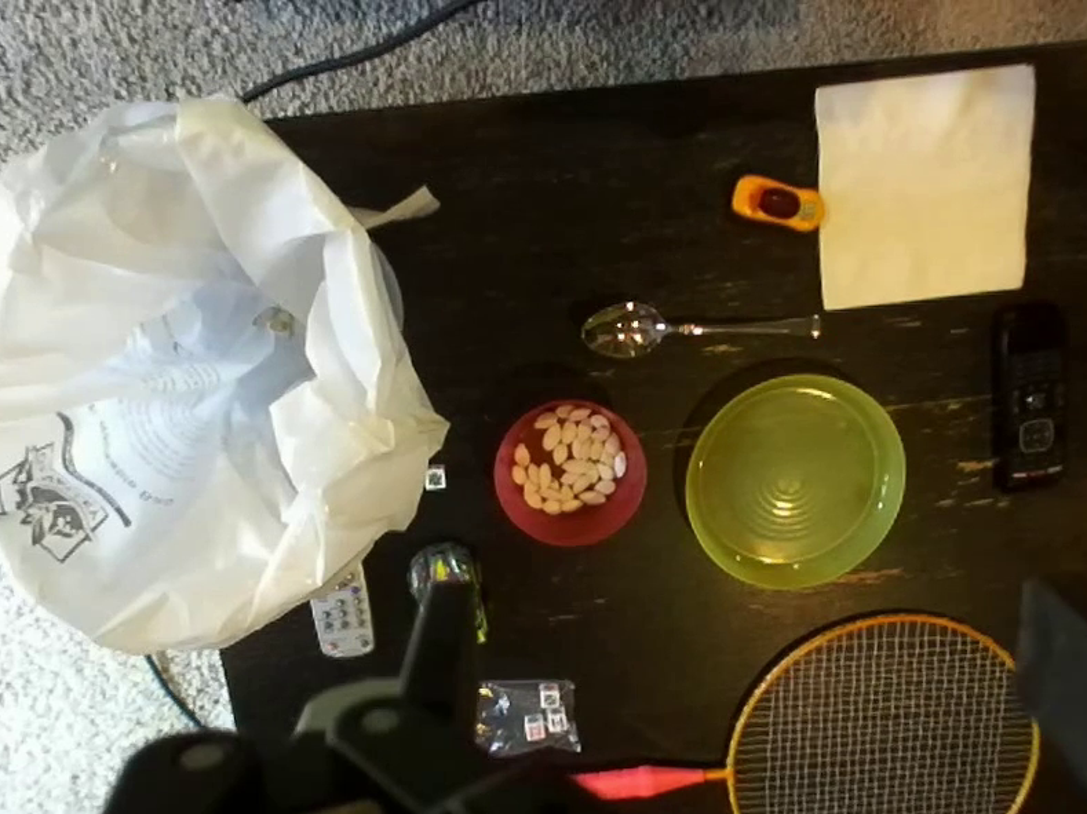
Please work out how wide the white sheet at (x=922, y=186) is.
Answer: 6.4 in, roughly.
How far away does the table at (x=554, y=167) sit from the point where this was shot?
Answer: Estimated at 30.3 in.
